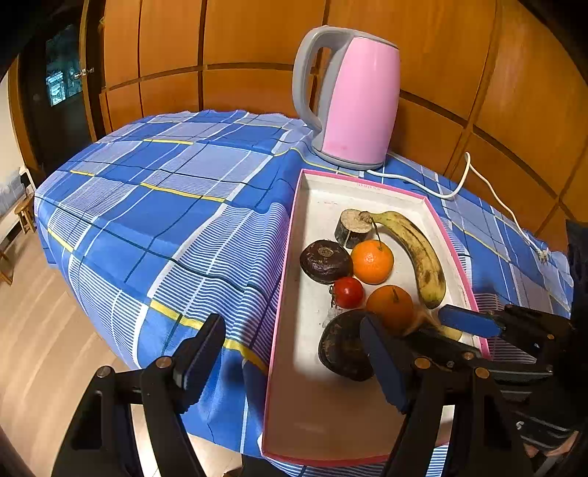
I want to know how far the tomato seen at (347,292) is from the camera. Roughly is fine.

approximately 17 cm

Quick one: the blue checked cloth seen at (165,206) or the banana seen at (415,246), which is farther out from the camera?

the blue checked cloth

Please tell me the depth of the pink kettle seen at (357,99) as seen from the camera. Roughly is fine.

approximately 27 cm

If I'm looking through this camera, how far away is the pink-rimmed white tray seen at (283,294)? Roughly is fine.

approximately 16 cm

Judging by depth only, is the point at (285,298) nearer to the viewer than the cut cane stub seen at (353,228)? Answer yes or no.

yes

